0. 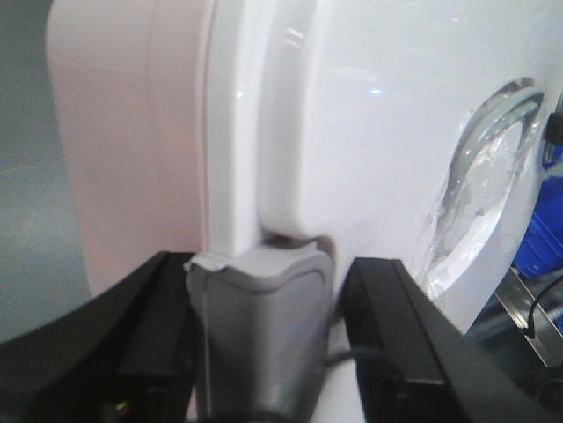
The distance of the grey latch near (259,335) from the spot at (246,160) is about 0.036 m.
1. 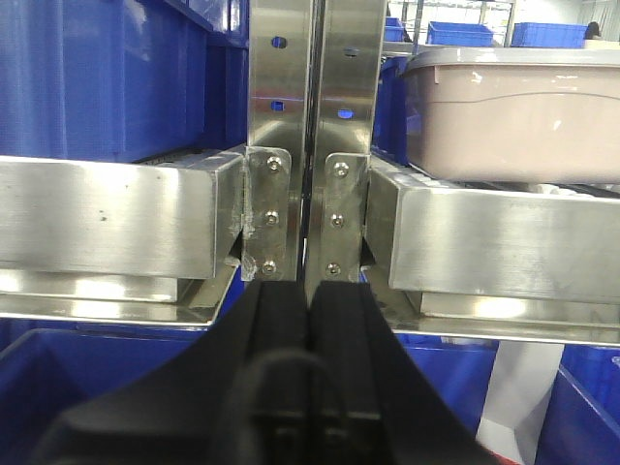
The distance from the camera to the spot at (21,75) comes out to 0.302 m.
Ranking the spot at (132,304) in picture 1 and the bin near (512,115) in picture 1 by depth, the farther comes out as the bin near (512,115) in picture 1.
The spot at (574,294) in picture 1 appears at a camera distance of 0.299 m.
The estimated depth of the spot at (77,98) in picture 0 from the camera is 0.102 m.
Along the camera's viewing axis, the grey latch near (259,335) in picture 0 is 0.089 m out.
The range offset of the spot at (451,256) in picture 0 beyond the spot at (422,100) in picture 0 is 0.114 m.
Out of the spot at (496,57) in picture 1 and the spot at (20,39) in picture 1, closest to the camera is the spot at (20,39) in picture 1.
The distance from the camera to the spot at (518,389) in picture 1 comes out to 0.888 m.
